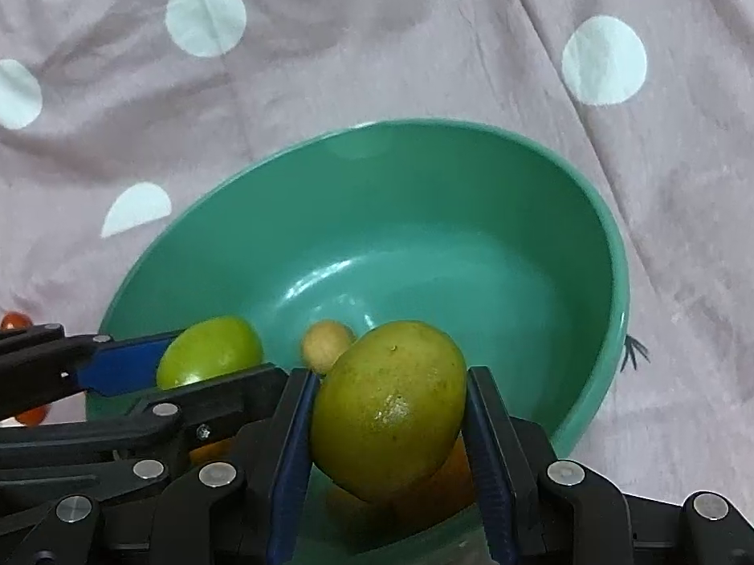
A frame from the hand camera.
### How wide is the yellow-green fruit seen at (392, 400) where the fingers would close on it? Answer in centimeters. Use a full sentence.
The yellow-green fruit seen at (392, 400) is roughly 3.2 centimeters across.

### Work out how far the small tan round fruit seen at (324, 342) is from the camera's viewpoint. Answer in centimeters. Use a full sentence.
The small tan round fruit seen at (324, 342) is at a depth of 22.3 centimeters.

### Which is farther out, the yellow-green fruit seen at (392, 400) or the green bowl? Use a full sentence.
Looking at the yellow-green fruit seen at (392, 400) and the green bowl, the one further back is the green bowl.

